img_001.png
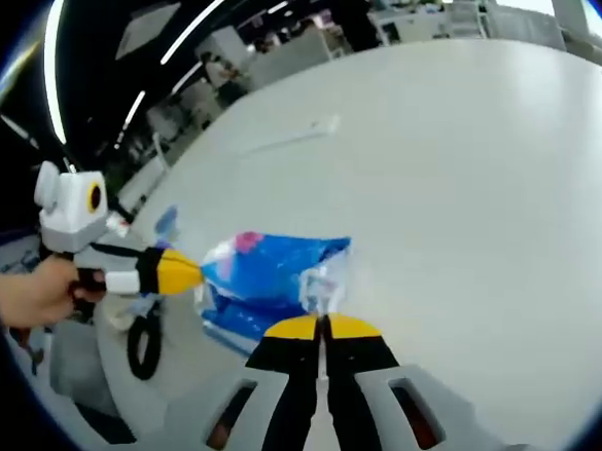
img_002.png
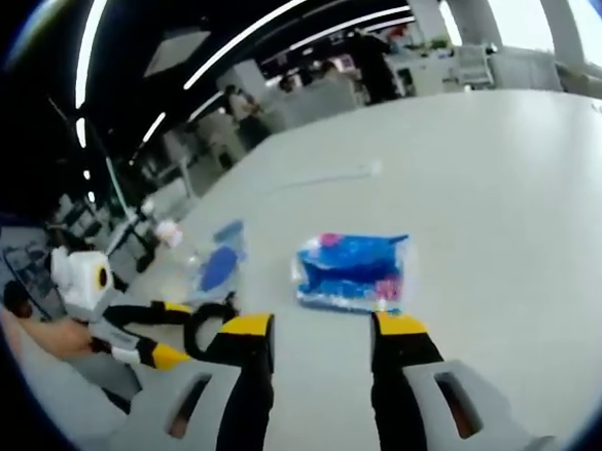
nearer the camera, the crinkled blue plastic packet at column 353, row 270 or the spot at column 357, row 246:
the crinkled blue plastic packet at column 353, row 270
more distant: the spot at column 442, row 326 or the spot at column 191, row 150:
the spot at column 191, row 150
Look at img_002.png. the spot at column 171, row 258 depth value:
563 millimeters
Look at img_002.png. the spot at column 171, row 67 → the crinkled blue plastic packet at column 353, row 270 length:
4162 millimeters
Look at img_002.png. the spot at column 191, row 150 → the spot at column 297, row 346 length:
5198 millimeters
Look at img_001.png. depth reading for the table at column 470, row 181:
138 millimeters
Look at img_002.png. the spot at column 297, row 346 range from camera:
216 millimeters
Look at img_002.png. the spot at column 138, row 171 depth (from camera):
3835 millimeters
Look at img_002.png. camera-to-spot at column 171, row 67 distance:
2447 millimeters
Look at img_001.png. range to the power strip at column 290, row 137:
335 millimeters
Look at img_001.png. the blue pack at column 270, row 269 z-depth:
172 millimeters
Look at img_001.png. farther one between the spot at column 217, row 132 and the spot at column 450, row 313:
the spot at column 217, row 132
